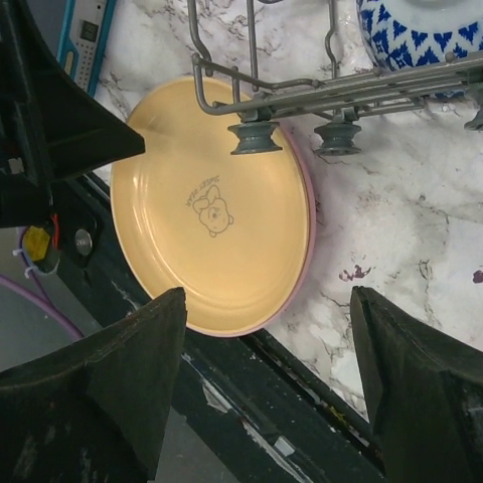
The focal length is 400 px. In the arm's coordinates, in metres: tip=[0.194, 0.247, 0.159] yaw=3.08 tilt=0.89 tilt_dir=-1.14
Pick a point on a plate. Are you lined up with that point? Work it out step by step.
Plate: pixel (214, 223)
Going straight down, the gripper lands at: (386, 250)
Offset right in the image ≈ -0.141 m
Offset up in the image ≈ 0.017 m
Image right, in the arm's axes = (cos(yaw), sin(yaw)) = (cos(3.08), sin(3.08)) = (-0.998, 0.062)
Image up, in the arm's axes = (-sin(yaw), cos(yaw)) = (-0.062, -0.998)
Move = offset right × image right + offset up × image up = -0.141 × (-0.998, 0.062) + 0.017 × (-0.062, -0.998) = (0.140, -0.026) m
Target = tip + move = (0.194, 0.247) + (0.140, -0.026) = (0.334, 0.221) m
Length of the move = √(0.140² + (-0.026)²) = 0.142 m
Lined up (within 0.02 m)? 0.142 ≥ 0.02, so no
